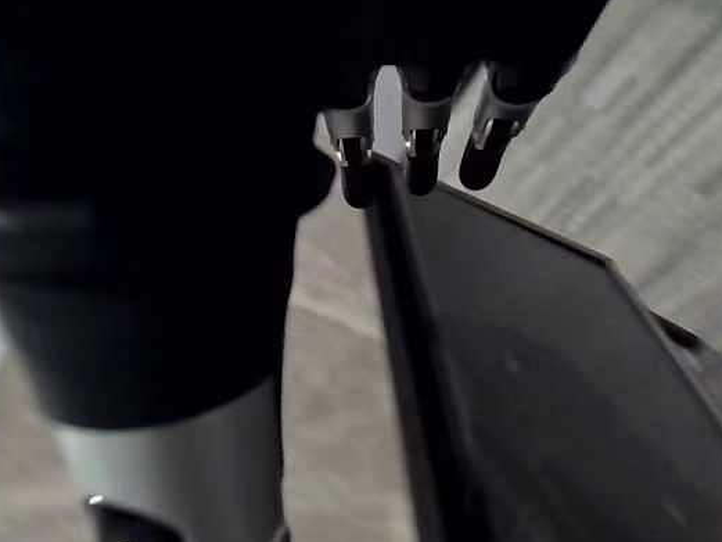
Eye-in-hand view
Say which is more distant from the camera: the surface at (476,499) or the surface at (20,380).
The surface at (20,380)
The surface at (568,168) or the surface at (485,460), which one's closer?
The surface at (485,460)
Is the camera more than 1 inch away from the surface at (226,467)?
Yes
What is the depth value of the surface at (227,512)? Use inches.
2.5 inches
